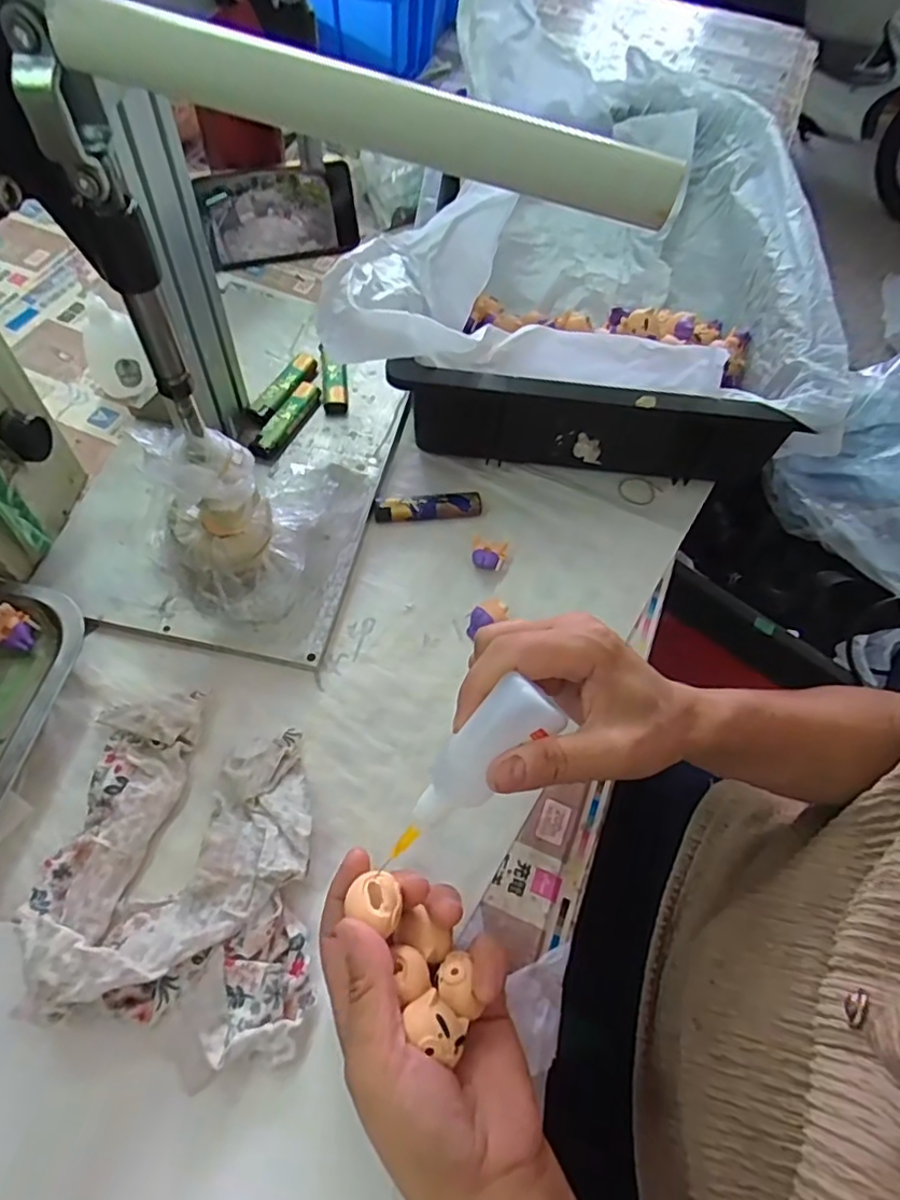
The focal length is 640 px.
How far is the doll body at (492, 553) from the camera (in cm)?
46.7
